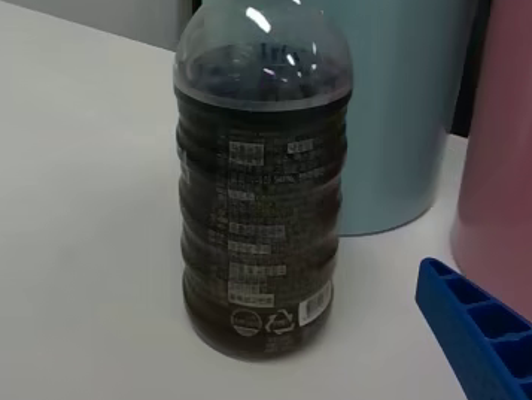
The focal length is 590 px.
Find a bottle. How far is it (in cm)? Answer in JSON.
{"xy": [263, 97], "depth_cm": 19.7}
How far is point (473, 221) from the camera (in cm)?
28.5
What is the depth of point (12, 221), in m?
0.34
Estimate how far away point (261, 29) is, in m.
0.20
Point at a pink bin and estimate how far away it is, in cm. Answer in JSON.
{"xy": [508, 226], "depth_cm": 25.8}
